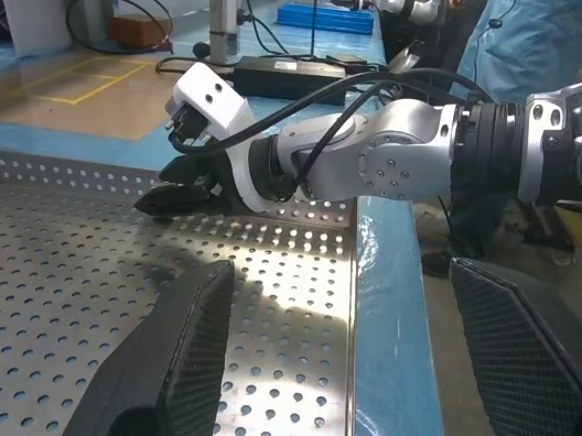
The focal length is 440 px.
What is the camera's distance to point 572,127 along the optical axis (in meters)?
0.253

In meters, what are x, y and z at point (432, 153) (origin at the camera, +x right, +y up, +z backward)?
(0.093, 0.042, -0.283)

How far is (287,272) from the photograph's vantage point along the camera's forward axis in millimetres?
365

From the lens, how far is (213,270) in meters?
0.095

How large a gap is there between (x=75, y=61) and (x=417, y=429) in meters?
0.953

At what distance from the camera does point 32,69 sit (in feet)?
2.702

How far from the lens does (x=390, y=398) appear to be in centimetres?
26.5

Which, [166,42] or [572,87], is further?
[166,42]

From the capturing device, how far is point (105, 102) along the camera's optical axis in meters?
0.706

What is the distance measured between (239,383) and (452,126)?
0.709 ft

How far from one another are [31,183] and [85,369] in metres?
0.266

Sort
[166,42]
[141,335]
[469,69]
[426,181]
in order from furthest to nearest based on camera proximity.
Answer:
[469,69], [166,42], [426,181], [141,335]

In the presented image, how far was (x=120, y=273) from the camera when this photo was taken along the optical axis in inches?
13.77

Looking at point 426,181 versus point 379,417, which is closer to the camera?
point 379,417

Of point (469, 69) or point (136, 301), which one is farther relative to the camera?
point (469, 69)

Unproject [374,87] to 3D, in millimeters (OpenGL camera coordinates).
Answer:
(61, 96, -322)

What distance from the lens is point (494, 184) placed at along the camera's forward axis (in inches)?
10.99

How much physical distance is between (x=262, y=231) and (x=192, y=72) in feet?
0.513

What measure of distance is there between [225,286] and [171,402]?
0.036 meters

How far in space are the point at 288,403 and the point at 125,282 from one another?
16.6 cm

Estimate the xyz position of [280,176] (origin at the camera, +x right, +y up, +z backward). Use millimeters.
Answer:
(-8, 32, -341)

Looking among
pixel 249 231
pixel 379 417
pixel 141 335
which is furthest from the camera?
pixel 249 231

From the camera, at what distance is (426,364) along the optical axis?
291mm
